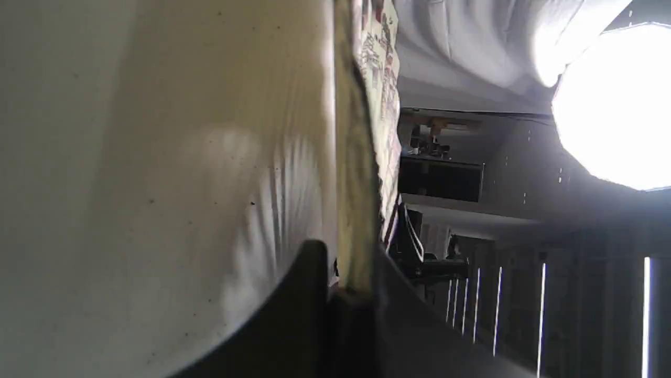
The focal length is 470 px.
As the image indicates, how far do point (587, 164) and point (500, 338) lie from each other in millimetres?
3860

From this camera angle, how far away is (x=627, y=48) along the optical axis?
238.7cm

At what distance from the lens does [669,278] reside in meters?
3.530

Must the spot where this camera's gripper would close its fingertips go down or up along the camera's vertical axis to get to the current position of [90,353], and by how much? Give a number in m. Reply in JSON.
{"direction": "down", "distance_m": 0.030}

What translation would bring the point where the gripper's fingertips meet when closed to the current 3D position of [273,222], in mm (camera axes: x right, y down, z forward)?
(-40, 12, 198)

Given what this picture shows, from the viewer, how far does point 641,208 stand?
3.945 meters

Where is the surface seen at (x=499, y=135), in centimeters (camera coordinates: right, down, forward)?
(227.9, -34.2, 636.4)

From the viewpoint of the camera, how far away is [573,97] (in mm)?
2623

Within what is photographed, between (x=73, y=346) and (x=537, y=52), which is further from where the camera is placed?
(x=537, y=52)

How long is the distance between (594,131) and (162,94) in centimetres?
279.9

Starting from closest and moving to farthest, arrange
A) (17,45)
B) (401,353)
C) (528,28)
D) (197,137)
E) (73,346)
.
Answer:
1. (401,353)
2. (17,45)
3. (73,346)
4. (197,137)
5. (528,28)

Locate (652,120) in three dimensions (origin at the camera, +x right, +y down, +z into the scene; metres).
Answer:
(1.614, -0.204, 2.381)

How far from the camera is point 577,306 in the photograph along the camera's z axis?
4.676m

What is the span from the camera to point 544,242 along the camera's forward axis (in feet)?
18.836

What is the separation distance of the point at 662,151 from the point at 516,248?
403.0 cm

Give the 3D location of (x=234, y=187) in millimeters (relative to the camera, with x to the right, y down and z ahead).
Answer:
(-50, 14, 244)

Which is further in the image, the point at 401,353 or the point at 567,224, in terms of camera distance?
the point at 567,224

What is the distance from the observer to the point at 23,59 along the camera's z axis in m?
0.114

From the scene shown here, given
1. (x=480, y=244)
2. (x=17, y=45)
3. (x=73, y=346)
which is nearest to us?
(x=17, y=45)

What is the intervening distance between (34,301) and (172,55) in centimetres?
9.2

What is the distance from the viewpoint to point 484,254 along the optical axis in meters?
6.190

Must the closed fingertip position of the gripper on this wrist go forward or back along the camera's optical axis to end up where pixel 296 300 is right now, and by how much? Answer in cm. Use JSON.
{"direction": "back", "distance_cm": 3.6}

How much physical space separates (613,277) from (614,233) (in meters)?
0.384

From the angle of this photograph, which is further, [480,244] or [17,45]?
[480,244]

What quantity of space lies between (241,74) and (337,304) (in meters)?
0.156

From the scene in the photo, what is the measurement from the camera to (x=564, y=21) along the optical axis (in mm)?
2096

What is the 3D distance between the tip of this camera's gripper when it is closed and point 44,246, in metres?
0.076
